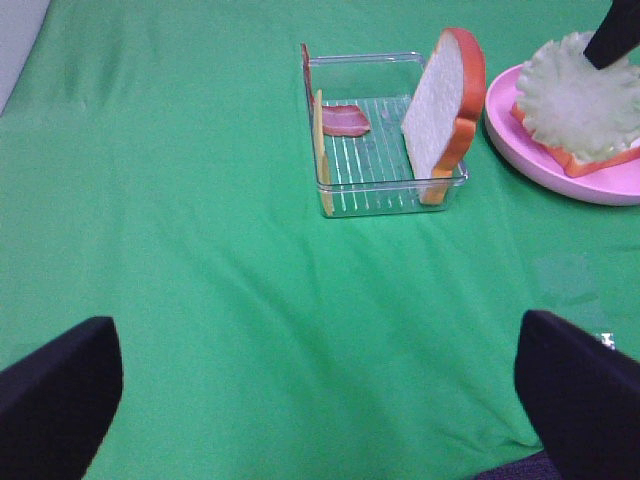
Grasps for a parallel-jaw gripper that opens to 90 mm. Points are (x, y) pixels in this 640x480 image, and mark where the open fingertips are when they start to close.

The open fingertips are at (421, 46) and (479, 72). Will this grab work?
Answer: No

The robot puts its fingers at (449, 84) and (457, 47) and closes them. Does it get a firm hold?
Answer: No

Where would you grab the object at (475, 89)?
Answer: [[420, 63], [487, 67]]

